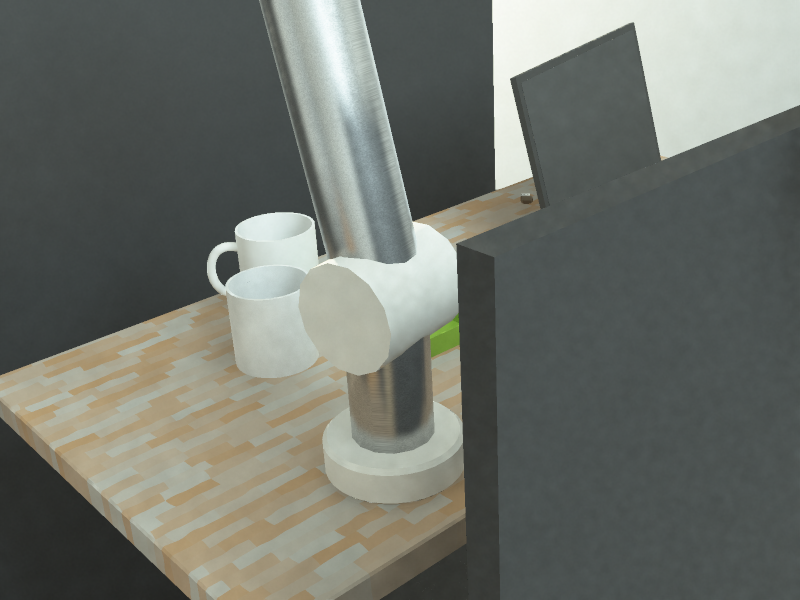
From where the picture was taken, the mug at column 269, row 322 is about 997 mm away.
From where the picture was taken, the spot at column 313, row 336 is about 800 mm away.
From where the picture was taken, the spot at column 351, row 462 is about 820 mm away.
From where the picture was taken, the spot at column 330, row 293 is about 769 mm away.
